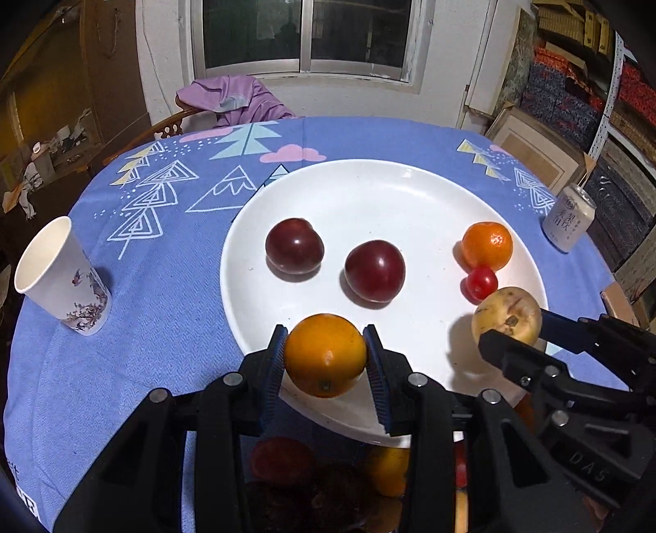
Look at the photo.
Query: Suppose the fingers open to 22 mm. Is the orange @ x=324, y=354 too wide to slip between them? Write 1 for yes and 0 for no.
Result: 1
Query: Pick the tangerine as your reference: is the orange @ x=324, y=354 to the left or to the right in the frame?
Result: left
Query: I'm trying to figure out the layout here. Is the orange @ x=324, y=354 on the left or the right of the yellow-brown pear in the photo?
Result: left
